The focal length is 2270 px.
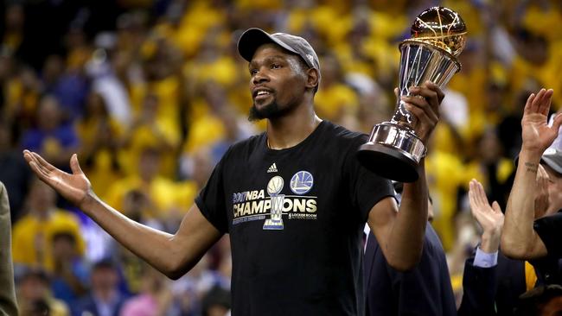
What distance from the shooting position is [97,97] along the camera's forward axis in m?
23.1

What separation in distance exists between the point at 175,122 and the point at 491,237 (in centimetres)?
1389

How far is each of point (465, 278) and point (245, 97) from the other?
530 inches

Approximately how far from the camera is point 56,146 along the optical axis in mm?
22234

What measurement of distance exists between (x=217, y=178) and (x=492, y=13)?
15.3 metres

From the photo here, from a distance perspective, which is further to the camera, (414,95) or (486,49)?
(486,49)

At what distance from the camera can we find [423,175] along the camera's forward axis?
7344 millimetres

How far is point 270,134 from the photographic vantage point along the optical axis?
8.68 m

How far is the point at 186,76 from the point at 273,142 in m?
15.1

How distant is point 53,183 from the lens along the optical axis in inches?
346

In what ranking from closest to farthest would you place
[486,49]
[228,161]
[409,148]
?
[409,148]
[228,161]
[486,49]

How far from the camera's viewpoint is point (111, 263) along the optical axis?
1723 centimetres

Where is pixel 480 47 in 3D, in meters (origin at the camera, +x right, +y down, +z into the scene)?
(2.07, -1.15, 23.59)

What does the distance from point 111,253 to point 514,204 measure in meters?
10.6

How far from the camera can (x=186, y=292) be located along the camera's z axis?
1667 cm

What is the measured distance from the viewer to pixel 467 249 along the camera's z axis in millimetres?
15508

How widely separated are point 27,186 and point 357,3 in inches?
261

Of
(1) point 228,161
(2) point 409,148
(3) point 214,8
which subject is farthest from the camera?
(3) point 214,8

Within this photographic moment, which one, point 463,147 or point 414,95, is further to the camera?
point 463,147

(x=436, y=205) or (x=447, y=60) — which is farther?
(x=436, y=205)

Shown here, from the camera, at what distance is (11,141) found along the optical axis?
71.4ft

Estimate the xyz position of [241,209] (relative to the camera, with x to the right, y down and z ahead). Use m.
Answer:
(-0.15, 0.19, 8.46)

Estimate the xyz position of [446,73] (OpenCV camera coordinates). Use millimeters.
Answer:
(549, -279, 7531)
